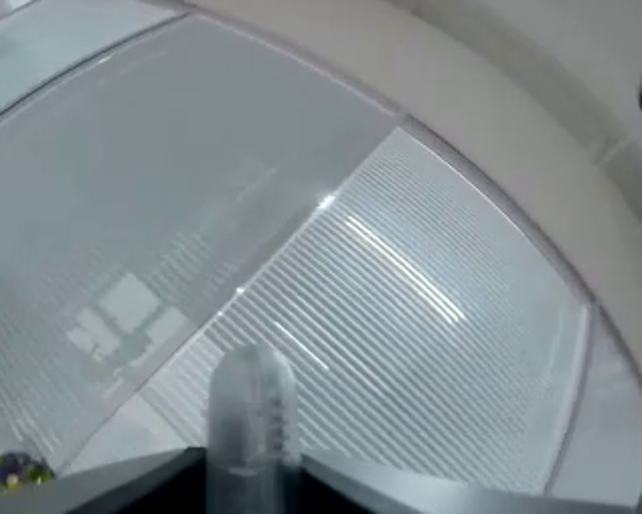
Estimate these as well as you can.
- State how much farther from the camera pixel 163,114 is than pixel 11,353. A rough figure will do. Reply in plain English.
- That's about 42 cm.
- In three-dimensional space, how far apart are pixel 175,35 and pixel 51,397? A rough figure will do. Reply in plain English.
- Around 140 cm.
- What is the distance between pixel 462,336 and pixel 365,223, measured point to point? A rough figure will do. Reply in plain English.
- Looks like 41 cm.
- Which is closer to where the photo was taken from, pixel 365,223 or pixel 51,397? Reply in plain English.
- Pixel 51,397 is nearer.
